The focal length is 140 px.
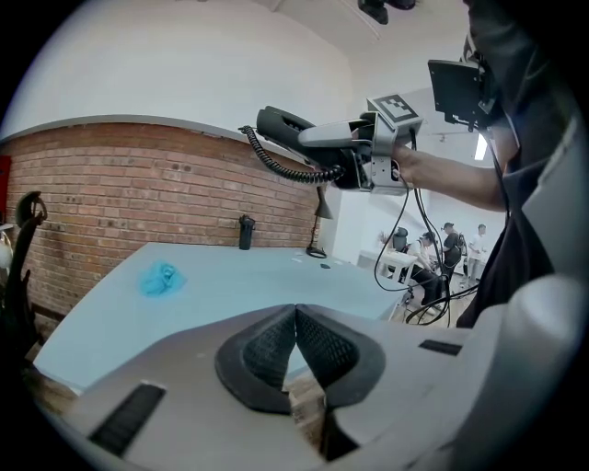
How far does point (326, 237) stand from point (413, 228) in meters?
3.363

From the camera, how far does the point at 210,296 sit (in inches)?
13.16

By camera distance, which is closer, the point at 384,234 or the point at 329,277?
the point at 329,277

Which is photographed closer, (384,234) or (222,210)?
(222,210)

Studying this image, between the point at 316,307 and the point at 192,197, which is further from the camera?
the point at 192,197

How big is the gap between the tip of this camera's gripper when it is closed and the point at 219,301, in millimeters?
329

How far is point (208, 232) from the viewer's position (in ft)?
2.540

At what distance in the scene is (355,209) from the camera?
3.874 ft

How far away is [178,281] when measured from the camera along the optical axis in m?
0.330

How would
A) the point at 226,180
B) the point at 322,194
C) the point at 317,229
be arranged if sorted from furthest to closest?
the point at 317,229 → the point at 322,194 → the point at 226,180

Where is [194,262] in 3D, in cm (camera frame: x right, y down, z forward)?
(-42.0, 12.6, 51.0)

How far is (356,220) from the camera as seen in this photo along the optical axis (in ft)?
3.953

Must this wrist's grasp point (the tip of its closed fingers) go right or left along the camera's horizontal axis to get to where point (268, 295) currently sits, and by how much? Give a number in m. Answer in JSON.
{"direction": "left", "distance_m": 0.087}

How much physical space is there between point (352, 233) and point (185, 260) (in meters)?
1.216

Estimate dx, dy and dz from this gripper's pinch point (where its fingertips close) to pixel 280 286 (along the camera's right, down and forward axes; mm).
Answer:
(-56, 138, 366)

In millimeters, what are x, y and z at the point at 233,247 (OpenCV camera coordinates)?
(-382, 94, 834)

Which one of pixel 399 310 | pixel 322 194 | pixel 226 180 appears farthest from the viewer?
pixel 399 310

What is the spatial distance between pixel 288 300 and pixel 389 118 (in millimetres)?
470

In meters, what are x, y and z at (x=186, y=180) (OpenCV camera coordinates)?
(-0.617, -0.301, 0.654)

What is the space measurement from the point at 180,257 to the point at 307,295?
1.884 ft

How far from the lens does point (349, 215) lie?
3.771ft

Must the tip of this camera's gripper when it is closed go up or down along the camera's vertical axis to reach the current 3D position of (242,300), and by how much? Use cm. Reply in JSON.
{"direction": "down", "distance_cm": 13.7}

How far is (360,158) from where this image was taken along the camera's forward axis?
191 mm

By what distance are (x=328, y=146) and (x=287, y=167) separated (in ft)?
2.892

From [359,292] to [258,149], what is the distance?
1.902ft

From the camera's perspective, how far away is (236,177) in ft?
2.643

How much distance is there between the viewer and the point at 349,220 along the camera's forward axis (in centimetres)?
115.7
